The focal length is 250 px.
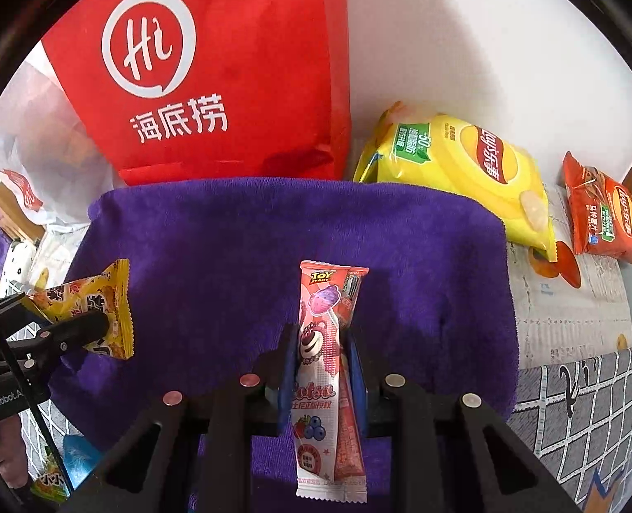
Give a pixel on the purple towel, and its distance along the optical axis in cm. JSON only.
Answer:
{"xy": [276, 243], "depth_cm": 17.5}

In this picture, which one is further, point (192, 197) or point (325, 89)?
point (192, 197)

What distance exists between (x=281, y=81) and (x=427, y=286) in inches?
5.76

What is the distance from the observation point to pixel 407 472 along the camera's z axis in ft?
0.127

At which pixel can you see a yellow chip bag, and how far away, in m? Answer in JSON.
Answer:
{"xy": [461, 169], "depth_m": 0.158}

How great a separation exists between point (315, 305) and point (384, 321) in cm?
5.2

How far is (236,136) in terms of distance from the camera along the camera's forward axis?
0.482 feet

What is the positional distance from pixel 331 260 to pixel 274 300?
45mm

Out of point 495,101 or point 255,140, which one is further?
point 495,101

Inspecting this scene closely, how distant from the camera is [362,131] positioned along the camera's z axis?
0.783 feet

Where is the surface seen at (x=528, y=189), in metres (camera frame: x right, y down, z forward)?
(0.180, -0.061, 0.154)

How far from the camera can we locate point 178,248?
0.184 metres

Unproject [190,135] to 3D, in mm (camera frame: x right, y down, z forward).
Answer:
(-89, -86, 150)

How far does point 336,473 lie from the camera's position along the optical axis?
71 millimetres

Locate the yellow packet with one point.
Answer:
[91, 305]

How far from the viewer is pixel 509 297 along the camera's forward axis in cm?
10.9

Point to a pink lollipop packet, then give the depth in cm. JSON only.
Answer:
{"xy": [319, 358], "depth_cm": 9.8}

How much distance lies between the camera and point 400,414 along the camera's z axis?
0.192ft

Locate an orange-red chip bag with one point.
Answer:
(601, 214)

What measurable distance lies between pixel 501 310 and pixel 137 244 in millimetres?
276

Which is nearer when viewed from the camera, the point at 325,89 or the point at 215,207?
the point at 325,89

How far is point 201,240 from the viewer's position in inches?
7.26
